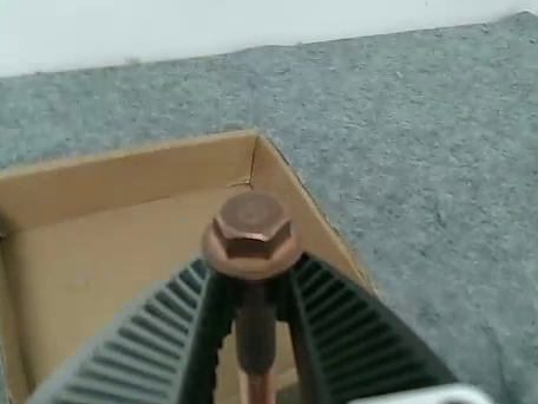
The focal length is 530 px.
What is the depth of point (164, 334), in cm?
9.1
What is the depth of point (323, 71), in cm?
47.4
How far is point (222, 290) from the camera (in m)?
0.115
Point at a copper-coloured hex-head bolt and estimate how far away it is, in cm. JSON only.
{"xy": [250, 242], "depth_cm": 11.3}
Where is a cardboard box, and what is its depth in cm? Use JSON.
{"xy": [85, 230], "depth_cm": 31.6}
